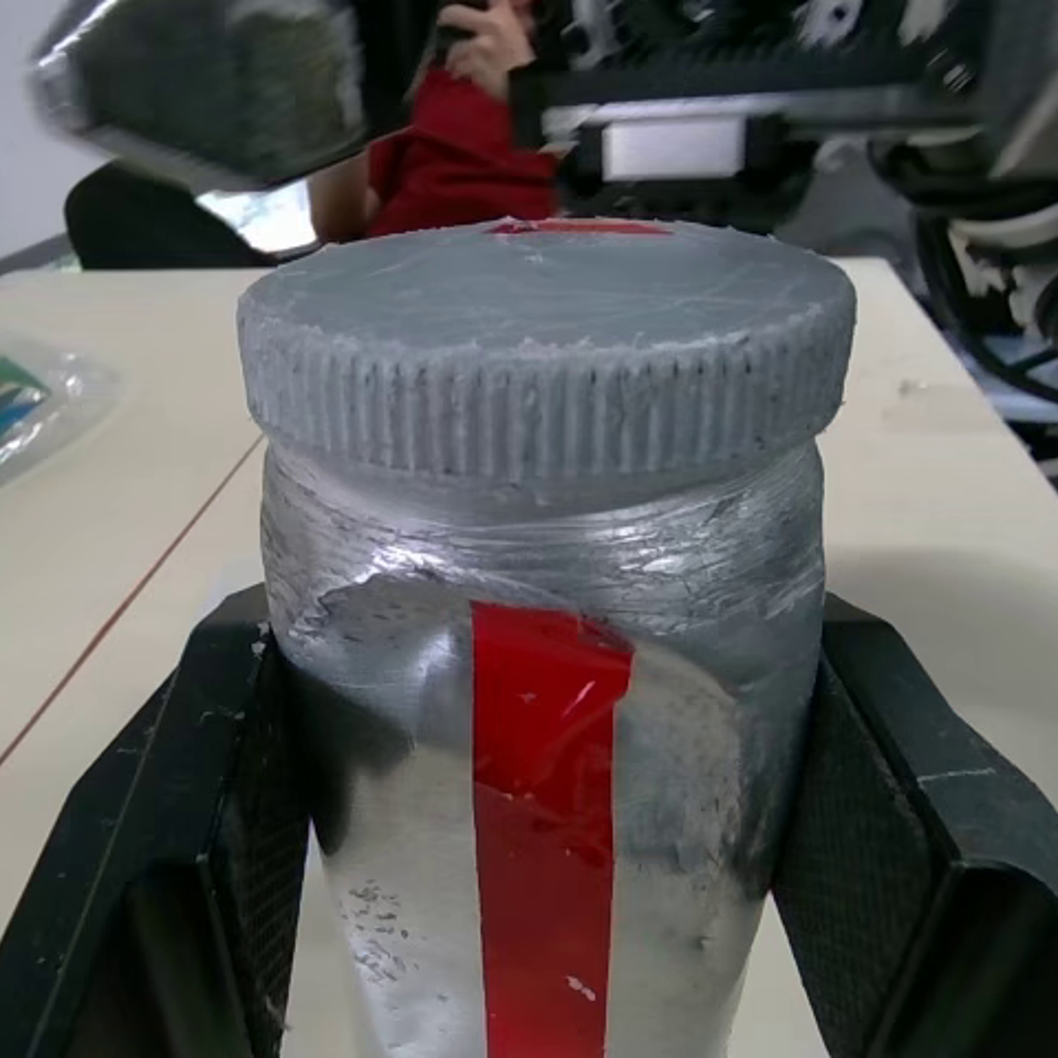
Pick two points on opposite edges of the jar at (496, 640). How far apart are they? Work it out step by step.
Physical size ~ 4.3 cm
Edge pixels: (278, 640), (816, 640)
Size in the image = 816 - 278 = 538 px
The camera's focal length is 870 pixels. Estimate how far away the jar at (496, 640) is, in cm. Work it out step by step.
Depth = focal length * physical size / size in the image = 870 * 4.3 / 538 = 7.0 cm
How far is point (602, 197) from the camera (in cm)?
12.1
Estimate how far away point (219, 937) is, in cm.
6.2
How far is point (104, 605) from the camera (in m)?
0.332
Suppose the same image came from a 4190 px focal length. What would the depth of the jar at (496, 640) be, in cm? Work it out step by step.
Depth = focal length * physical size / size in the image = 4190 * 4.3 / 538 = 33.5 cm
